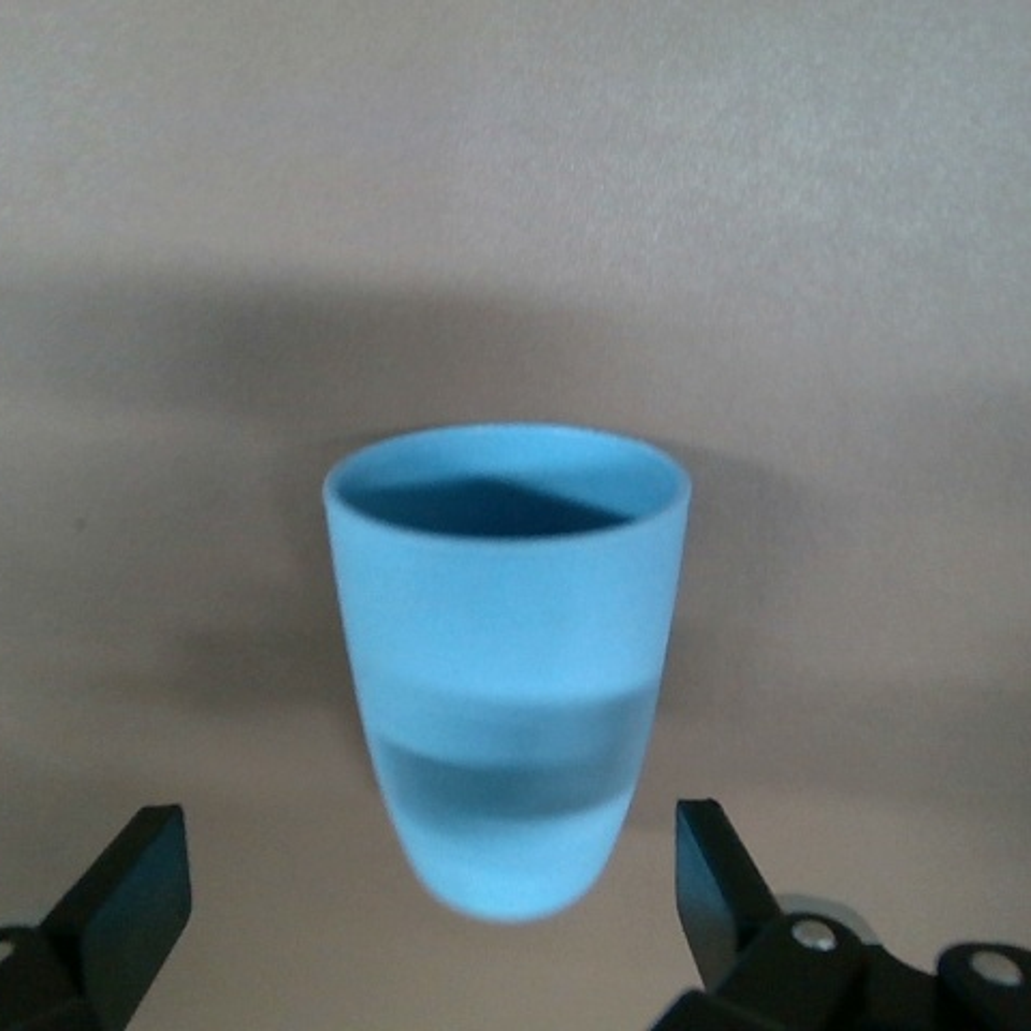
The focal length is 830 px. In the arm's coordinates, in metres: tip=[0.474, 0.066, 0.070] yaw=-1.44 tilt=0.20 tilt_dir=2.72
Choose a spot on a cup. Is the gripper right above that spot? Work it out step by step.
Cup: at (510, 662)
Going straight down, the gripper lands at: (449, 759)
Offset right in the image ~ 0.014 m
Offset up in the image ~ 0.025 m
Image right, in the arm's axes = (cos(yaw), sin(yaw)) = (cos(-1.44), sin(-1.44)) = (0.130, -0.991)
Image up, in the arm's axes = (-sin(yaw), cos(yaw)) = (0.991, 0.130)
Move = offset right * image right + offset up * image up = 0.014 * (0.130, -0.991) + 0.025 * (0.991, 0.130) = (0.027, -0.011) m
Goal = tip + move = (0.474, 0.066) + (0.027, -0.011) = (0.501, 0.055) m
Distance to move = sqrt(0.027**2 + (-0.011)**2) = 0.029 m
Lined up (within 0.02 m)? 0.029 >= 0.02, so no
